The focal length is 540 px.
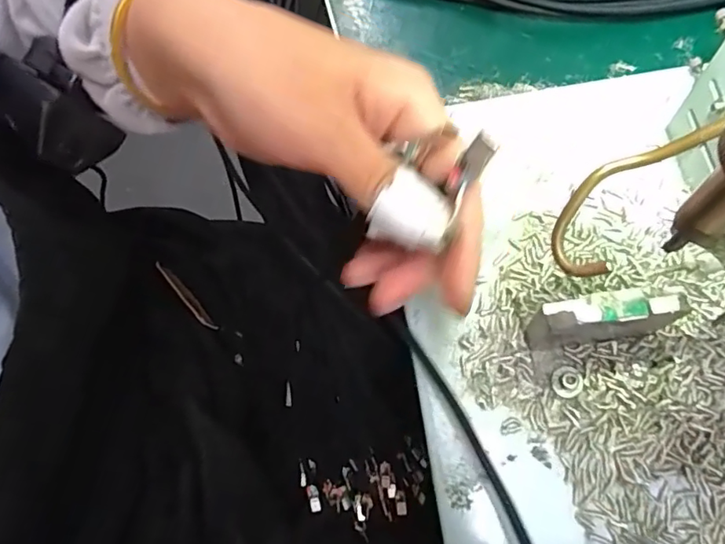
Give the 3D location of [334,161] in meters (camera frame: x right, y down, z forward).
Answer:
(-0.009, -0.035, 0.174)

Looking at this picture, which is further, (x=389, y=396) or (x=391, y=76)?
(x=389, y=396)

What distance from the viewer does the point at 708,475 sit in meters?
0.192

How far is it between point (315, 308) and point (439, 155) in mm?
282

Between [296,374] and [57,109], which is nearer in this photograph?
[57,109]

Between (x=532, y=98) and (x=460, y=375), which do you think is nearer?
(x=460, y=375)

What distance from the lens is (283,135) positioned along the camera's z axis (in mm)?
174

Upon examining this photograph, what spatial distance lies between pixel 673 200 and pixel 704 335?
62 mm

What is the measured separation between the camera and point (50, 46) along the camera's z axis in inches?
8.92

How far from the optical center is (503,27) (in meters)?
0.290

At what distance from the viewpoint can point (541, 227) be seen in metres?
0.232

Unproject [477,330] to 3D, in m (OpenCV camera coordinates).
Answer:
(0.048, 0.024, 0.222)

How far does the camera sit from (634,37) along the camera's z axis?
0.912 feet

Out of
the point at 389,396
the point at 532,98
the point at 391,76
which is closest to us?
the point at 391,76

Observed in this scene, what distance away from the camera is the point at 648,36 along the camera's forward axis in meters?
0.277

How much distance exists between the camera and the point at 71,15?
22.1 centimetres

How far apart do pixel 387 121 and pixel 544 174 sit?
0.101 metres

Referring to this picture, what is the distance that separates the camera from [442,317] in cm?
22.5

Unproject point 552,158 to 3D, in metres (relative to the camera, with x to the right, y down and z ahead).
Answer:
(0.089, -0.053, 0.244)

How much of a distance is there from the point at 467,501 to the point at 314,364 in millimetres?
246

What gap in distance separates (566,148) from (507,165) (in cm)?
2.9

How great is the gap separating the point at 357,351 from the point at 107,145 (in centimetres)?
25.7

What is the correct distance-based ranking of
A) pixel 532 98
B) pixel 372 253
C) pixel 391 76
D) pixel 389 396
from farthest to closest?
pixel 389 396 → pixel 532 98 → pixel 372 253 → pixel 391 76
